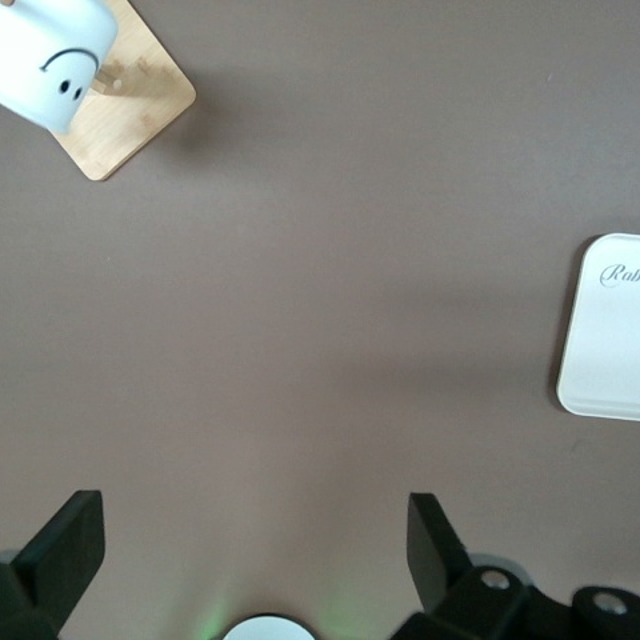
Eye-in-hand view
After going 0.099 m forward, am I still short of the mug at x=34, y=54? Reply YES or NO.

YES

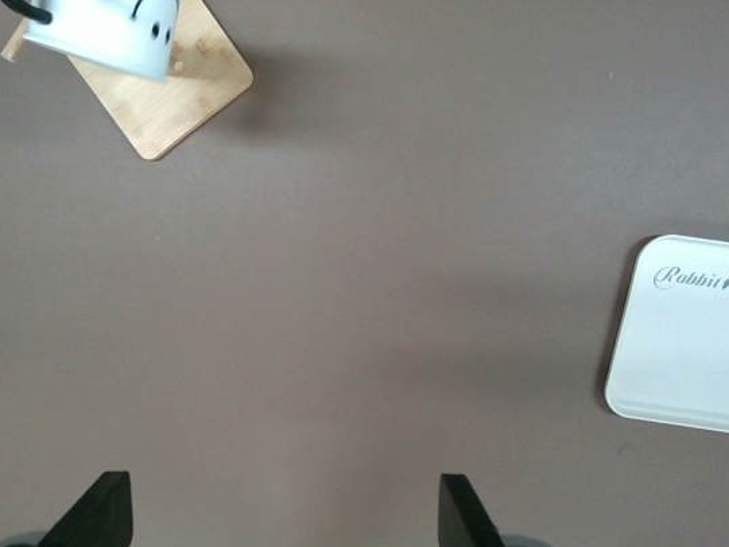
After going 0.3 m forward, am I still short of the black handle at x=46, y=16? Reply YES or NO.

NO

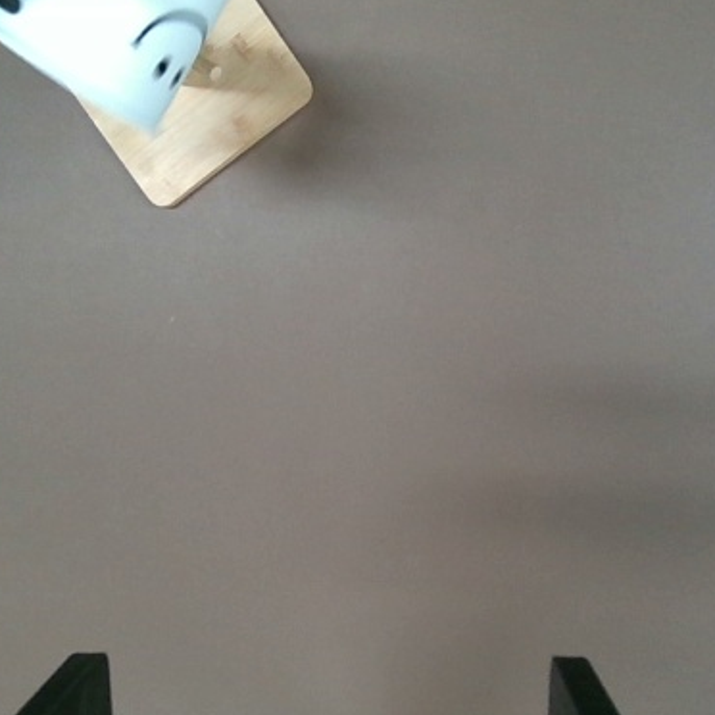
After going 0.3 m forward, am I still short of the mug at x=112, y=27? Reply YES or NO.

NO

